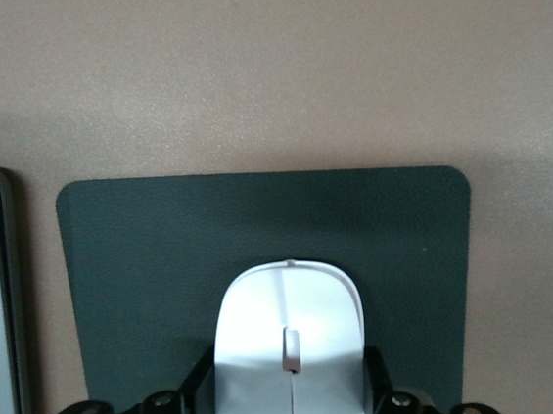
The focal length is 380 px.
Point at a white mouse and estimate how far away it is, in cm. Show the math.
Location: (290, 338)
Edge pixels: (215, 363), (362, 362)
Span in the image = √((362 - 215)² + (363 - 362)²) = 147 px
True span ≈ 5.7 cm
Distance = focal length × true span / span in the image = 380 × 5.7 / 147 = 14.7 cm
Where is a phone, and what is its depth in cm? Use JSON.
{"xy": [14, 343], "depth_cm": 14.9}
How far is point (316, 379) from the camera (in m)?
0.147
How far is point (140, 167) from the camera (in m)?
0.146
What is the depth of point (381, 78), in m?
0.142
